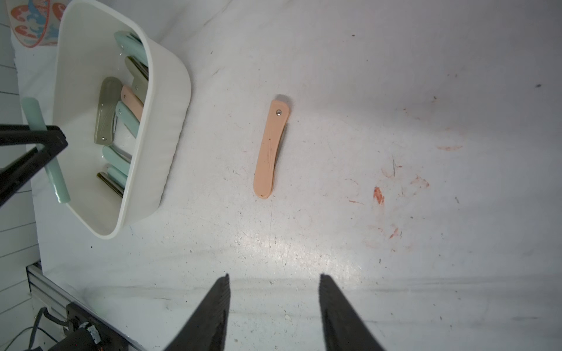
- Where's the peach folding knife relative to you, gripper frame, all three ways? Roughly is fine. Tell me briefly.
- Head 0 cm to the left, 2 cm up and 13 cm forward.
